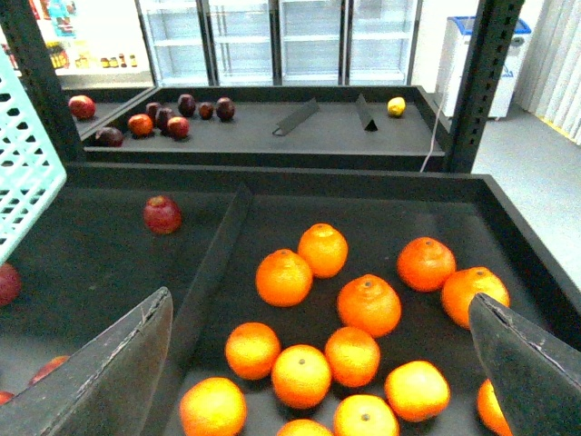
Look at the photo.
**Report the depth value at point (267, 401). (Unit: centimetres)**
48.9 centimetres

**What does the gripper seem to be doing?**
It seems to be reaching into a bin to pick up fruit.

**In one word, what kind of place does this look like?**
Store

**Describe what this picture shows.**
Several orange fruits and some dark red ones lie in black display bins, with a yellow fruit in the back and gripper fingers at the lower edges.

